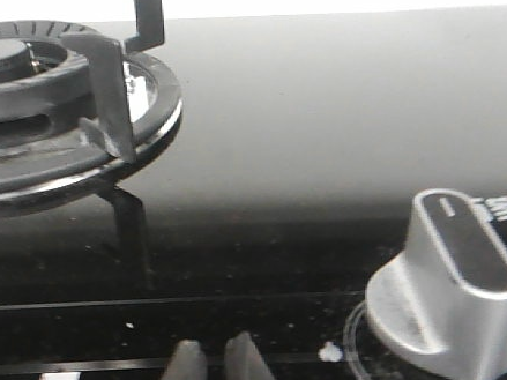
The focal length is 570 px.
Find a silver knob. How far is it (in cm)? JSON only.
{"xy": [454, 285], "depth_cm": 13.0}
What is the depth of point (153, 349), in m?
0.17
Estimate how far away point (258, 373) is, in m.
0.10
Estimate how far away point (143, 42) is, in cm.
34.8
